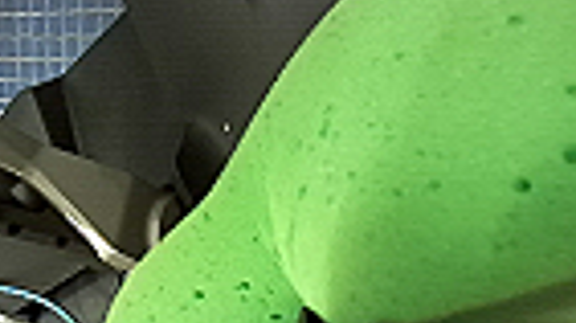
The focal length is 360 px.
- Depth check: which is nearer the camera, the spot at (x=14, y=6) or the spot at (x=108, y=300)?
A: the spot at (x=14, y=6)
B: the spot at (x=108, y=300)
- B
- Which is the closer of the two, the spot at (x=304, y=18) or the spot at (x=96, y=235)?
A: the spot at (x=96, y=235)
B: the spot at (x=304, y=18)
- A
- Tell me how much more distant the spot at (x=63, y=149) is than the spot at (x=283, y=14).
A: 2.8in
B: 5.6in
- B
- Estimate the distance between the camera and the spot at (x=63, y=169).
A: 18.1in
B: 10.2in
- B
